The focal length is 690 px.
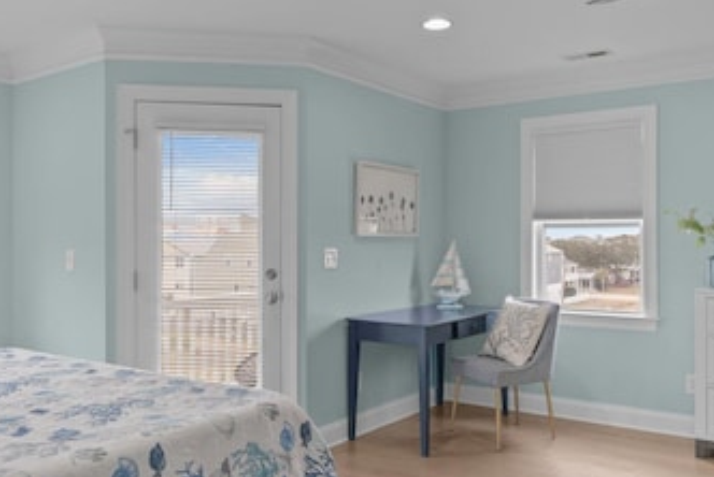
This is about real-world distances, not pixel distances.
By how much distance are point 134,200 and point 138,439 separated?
237 centimetres

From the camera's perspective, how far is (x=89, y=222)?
157 inches

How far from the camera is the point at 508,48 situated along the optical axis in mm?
4131

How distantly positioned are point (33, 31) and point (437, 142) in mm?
2784

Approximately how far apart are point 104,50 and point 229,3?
908 mm

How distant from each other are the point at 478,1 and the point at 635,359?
2.57 meters

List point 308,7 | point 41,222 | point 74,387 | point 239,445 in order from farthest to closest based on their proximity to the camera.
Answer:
1. point 41,222
2. point 308,7
3. point 74,387
4. point 239,445

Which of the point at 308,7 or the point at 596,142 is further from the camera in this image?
the point at 596,142

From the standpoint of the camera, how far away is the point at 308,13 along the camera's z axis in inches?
140

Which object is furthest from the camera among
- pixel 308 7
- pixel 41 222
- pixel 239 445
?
pixel 41 222

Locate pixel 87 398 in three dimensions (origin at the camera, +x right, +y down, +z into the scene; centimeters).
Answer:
(-85, 51, 221)

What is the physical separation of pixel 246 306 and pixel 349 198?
0.94 m

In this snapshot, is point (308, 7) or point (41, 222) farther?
point (41, 222)

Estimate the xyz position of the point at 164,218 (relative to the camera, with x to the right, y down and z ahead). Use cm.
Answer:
(-109, -11, 398)

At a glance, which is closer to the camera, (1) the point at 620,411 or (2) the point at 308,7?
(2) the point at 308,7

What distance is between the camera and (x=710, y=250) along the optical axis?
4.20 m

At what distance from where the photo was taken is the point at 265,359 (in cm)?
402

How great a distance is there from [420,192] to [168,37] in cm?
203

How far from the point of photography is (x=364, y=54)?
4304mm

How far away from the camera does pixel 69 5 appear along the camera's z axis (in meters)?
3.49

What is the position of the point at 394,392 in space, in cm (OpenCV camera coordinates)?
(26, 106, 475)

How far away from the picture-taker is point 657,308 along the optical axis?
4.39m

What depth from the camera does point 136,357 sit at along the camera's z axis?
3910 mm
